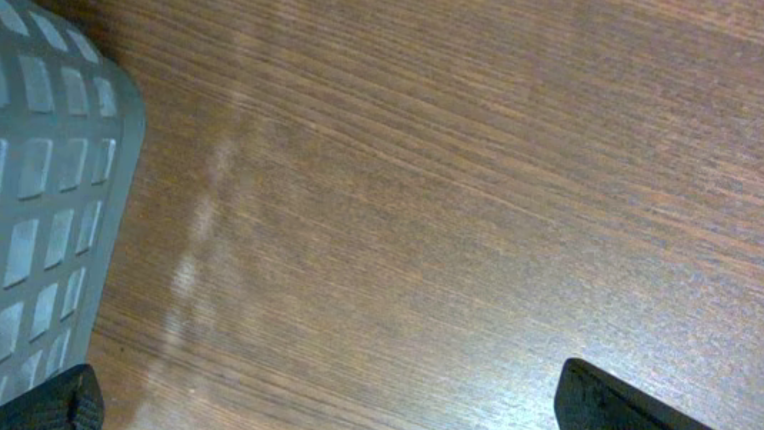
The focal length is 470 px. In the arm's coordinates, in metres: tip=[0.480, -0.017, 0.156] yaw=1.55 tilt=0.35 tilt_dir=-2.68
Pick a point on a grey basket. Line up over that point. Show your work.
Grey basket: at (9, 110)
Going straight down, the gripper lands at: (379, 243)
Offset right in the picture ~ -0.116 m
Offset up in the picture ~ 0.062 m
Picture right, in the arm's axes = (cos(yaw), sin(yaw)) = (cos(1.55), sin(1.55)) = (0.021, 1.000)
Picture up, in the arm's axes = (-sin(yaw), cos(yaw)) = (-1.000, 0.021)
Move = offset right * picture right + offset up * picture up = -0.116 * (0.021, 1.000) + 0.062 * (-1.000, 0.021) = (-0.064, -0.115) m
New position = tip + move = (0.480, -0.017) + (-0.064, -0.115) = (0.416, -0.132) m
Length of the move = sqrt((-0.064)**2 + (-0.115)**2) = 0.132 m
Lined up to begin with (within 0.02 m)? 0.132 >= 0.02, so no
